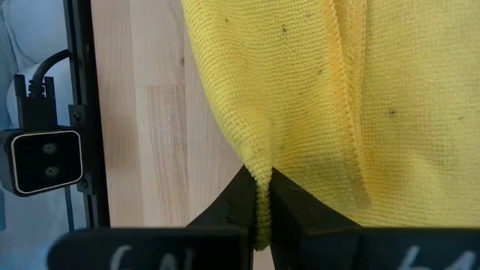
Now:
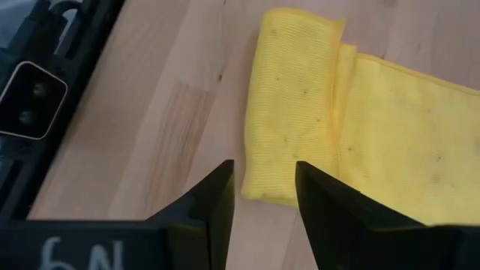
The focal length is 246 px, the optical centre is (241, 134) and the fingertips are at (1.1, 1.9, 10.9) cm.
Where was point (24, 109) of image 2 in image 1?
[45, 168]
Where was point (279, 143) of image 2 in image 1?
[264, 131]
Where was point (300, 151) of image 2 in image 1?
[294, 140]
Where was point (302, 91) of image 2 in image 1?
[279, 31]
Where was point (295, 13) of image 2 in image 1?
out of view
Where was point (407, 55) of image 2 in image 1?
out of view
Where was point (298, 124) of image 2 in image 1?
[285, 89]
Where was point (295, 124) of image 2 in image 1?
[282, 92]
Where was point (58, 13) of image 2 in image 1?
[41, 77]
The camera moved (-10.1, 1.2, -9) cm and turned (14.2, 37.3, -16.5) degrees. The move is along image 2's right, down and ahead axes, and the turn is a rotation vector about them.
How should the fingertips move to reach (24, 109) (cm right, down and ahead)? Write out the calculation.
In image 1: (45, 168)
Lens distortion: small
With the camera's turn undone = (45, 168) rotated by (-14.2, -37.3, 16.5) degrees = (-856, 129)
Disparity in x = -856 − 24 = -880 px
Pixels from centre = -856 − 241 = -1097 px
Depth = (focal length × move right − pixels from centre × move ahead) ÷ disparity = (246 × (-10.1) − (-1097) × (-9)) ÷ (-880) = (-2484.6 − 9873) ÷ (-880) = -12357.6 ÷ (-880) = 14.0 cm
Right of the camera ≈ -12.5 cm
Down from the camera ≈ -1.5 cm
From the fingertips = (right, down, depth) − fingertips = (-12.5, -1.5, 14.0) − (1.1, 1.9, 10.9) = (-13.6, -3.4, 3.1) cm
Would closing now pinch that exact spot? no
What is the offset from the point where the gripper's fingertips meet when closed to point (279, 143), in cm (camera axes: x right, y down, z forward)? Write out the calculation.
In image 1: (264, 131)
Lens distortion: small
With the camera's turn undone = (264, 131) rotated by (-14.2, -37.3, 16.5) degrees = (76, 181)
Disparity in x = 76 − 279 = -203 px
Pixels from centre = 76 − 241 = -165 px
Depth = (focal length × move right − pixels from centre × move ahead) ÷ disparity = (246 × (-10.1) − (-165) × (-9)) ÷ (-203) = (-2484.6 − 1485) ÷ (-203) = -3969.6 ÷ (-203) = 19.6 cm
Right of the camera = (x − centre x) × depth ÷ focal length = (279 − 241) × 19.6 ÷ 246 = 3.0 cm
Down from the camera = (y − centre y) × depth ÷ focal length = (143 − 134) × 19.6 ÷ 246 = 0.7 cm
From the fingertips = (right, down, depth) − fingertips = (3.0, 0.7, 19.6) − (1.1, 1.9, 10.9) = (1.9, -1.2, 8.7) cm
Would closing now pinch that exact spot? no
